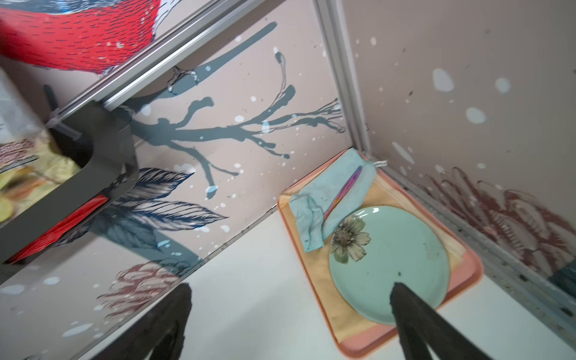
the green plate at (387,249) L-R distance from jaws = right: 0.18 m
